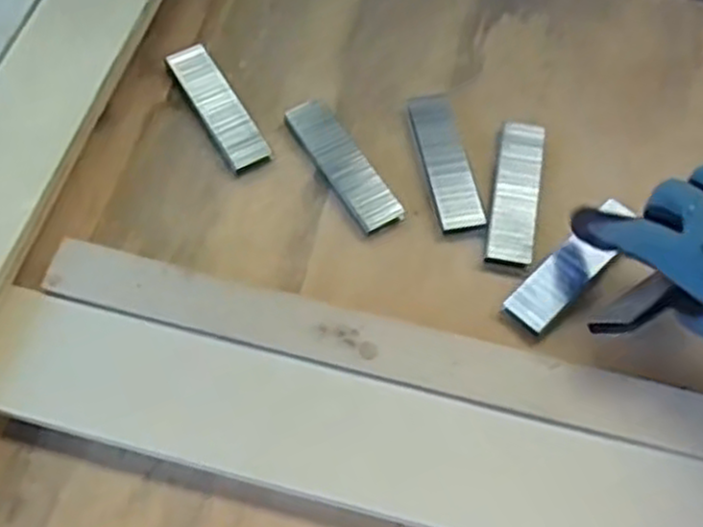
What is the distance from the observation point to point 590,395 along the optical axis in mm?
412

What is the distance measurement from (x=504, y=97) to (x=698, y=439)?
253 millimetres

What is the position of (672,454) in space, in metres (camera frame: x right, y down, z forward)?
(0.168, 0.100, 0.399)

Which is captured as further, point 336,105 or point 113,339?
point 336,105

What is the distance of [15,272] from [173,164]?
4.71 inches

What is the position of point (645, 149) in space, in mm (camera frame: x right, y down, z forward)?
(198, -77, 517)

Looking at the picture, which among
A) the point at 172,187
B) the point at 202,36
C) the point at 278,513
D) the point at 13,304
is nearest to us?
the point at 278,513

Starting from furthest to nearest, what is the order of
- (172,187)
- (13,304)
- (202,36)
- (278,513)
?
1. (202,36)
2. (172,187)
3. (13,304)
4. (278,513)

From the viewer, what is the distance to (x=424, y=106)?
0.520 metres

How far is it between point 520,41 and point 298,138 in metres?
0.182

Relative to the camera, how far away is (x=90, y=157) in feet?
1.618

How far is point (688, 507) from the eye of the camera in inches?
15.35

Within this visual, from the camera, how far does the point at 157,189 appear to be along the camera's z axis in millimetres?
494

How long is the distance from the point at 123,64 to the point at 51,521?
0.296 metres

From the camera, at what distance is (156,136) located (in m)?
0.511

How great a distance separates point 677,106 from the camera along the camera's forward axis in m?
0.537

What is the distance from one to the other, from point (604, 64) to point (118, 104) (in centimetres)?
33.9

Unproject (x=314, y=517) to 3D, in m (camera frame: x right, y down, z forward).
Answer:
(-0.019, 0.131, 0.393)

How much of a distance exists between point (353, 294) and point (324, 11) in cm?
23.2

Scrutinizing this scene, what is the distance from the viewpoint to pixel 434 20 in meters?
0.565

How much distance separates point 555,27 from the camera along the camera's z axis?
0.571 meters

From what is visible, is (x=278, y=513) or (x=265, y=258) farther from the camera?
(x=265, y=258)

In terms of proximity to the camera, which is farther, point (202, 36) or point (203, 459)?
point (202, 36)
